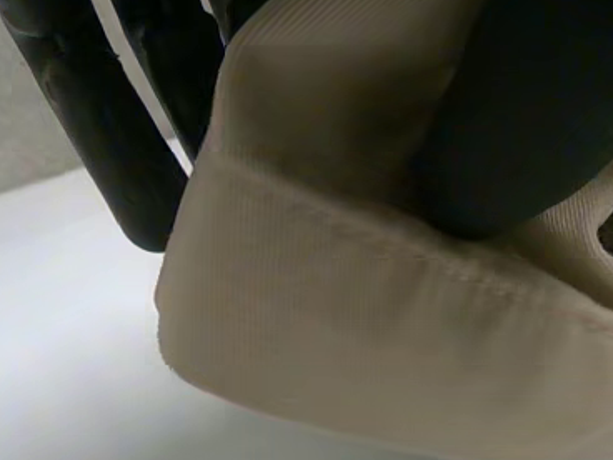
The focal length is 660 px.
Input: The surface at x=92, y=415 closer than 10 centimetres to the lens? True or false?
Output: False.
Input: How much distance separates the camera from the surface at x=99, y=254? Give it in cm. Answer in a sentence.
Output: The surface at x=99, y=254 lies at roughly 40.2 centimetres from the camera.
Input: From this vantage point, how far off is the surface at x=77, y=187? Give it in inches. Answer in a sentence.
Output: Seen from the camera, the surface at x=77, y=187 lies at a depth of 20.5 inches.
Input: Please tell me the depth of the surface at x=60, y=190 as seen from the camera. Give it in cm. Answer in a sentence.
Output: The estimated depth of the surface at x=60, y=190 from the camera is 52.4 centimetres.
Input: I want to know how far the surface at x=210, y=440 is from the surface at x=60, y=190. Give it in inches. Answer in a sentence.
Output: The vector from the surface at x=210, y=440 to the surface at x=60, y=190 has a length of 13.0 inches.
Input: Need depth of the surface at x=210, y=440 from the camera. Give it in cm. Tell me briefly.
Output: The depth of the surface at x=210, y=440 is 25.5 centimetres.
